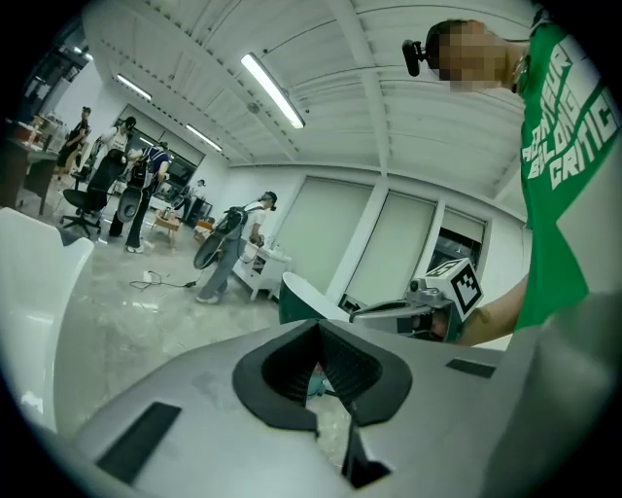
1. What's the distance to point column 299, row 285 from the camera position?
~6.8 feet
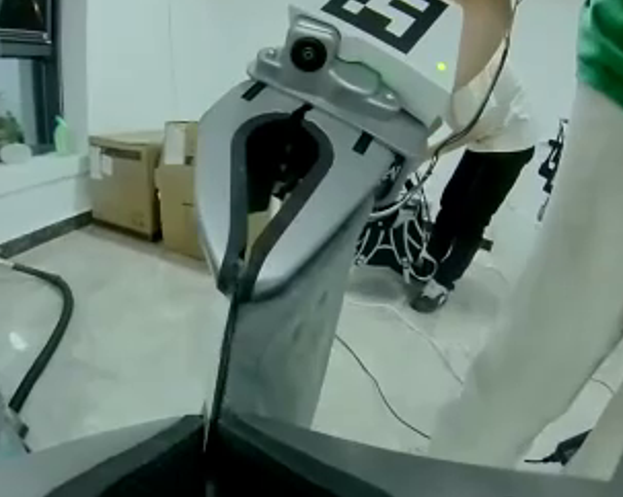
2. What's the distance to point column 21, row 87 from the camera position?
~3.8 feet
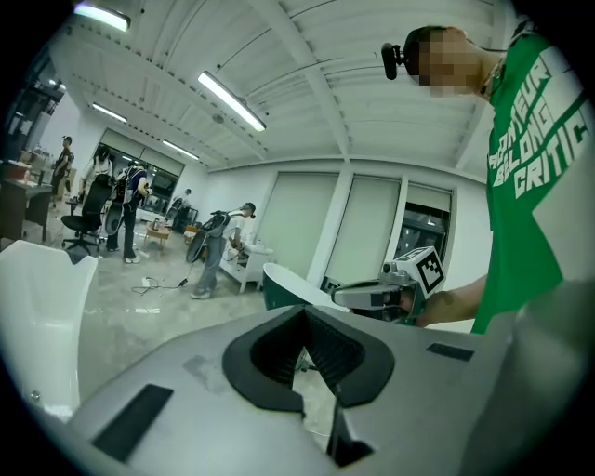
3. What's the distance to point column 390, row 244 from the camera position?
~5.6 feet
